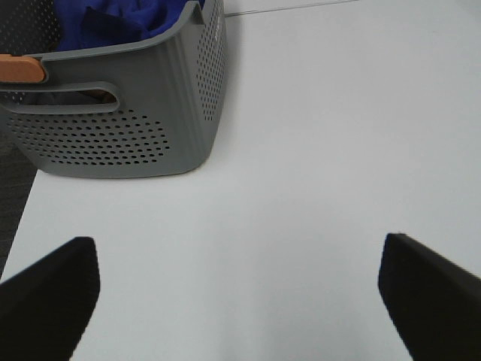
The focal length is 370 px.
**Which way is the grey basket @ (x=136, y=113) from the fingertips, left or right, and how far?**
Left 9.9 centimetres

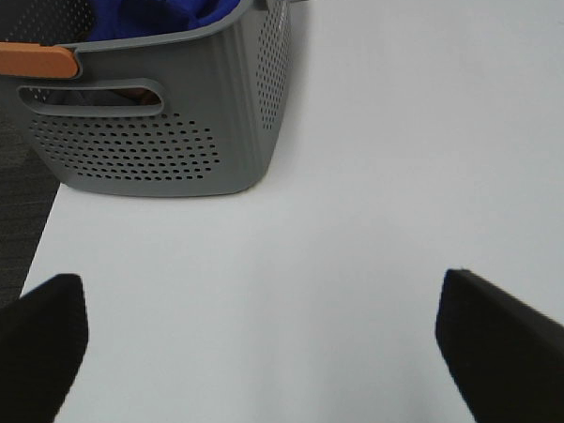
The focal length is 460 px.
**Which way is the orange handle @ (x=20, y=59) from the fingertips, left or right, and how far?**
Left 16.9 centimetres

